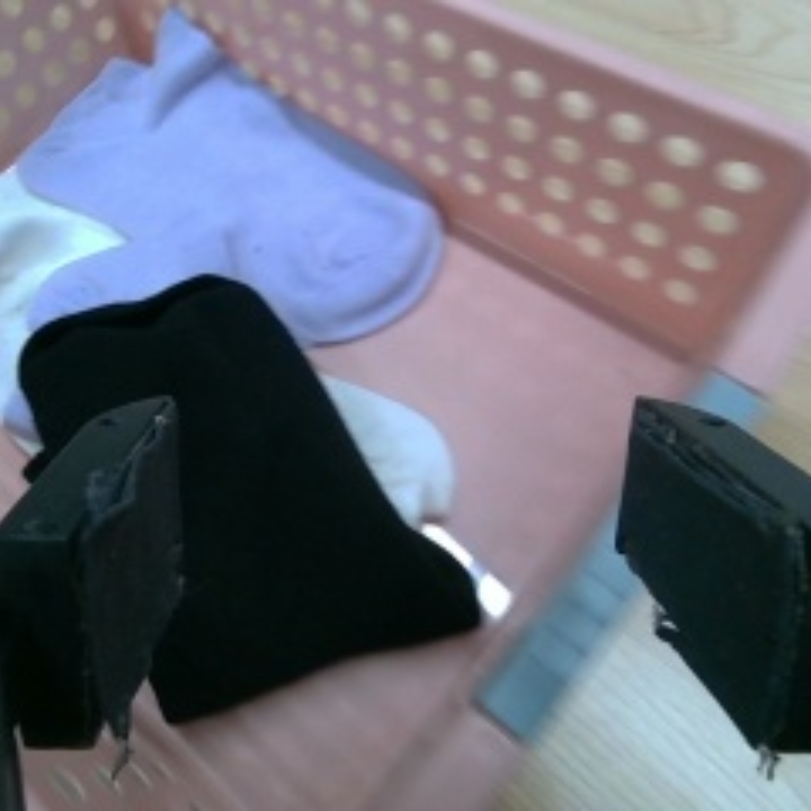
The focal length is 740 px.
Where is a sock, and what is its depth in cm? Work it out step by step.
Location: (319, 582)
Endpoints: (125, 305), (327, 665)
Size in pixels = sqrt((327 - 125)**2 + (665 - 305)**2) = 413 px
True size ~ 12.0 cm
Distance from the camera = focal length * true size / size in pixels = 740 * 12.0 / 413 = 21.5 cm
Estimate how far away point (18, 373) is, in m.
0.217
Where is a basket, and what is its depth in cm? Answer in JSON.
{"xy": [653, 211], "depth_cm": 20.3}
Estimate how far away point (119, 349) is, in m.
0.216
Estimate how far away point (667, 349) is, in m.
0.233
